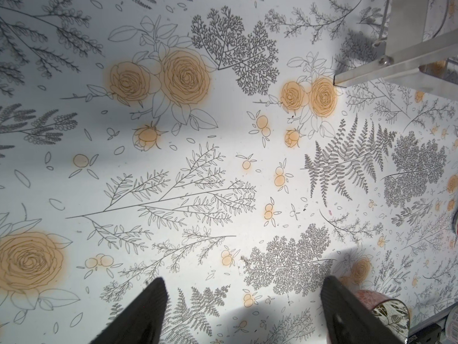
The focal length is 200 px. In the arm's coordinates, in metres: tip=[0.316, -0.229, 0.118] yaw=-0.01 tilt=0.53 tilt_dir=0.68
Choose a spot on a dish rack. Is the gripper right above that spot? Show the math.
Dish rack: at (452, 55)
Where the gripper would land: (198, 216)
Gap right in the picture ≈ 0.162 m
Gap up in the picture ≈ 0.122 m
Picture right, in the arm's axes = (cos(yaw), sin(yaw)) = (cos(-0.01), sin(-0.01)) = (1.000, -0.010)
Picture up, in the arm's axes = (-sin(yaw), cos(yaw)) = (0.010, 1.000)
Move = gap right · picture right + gap up · picture up = 0.162 · (1.000, -0.010) + 0.122 · (0.010, 1.000) = (0.163, 0.120) m
New position = tip + move = (0.316, -0.229) + (0.163, 0.120) = (0.479, -0.109) m
Length of the move = √(0.163² + 0.120²) = 0.202 m
Lined up (within 0.02 m)? 0.202 ≥ 0.02, so no
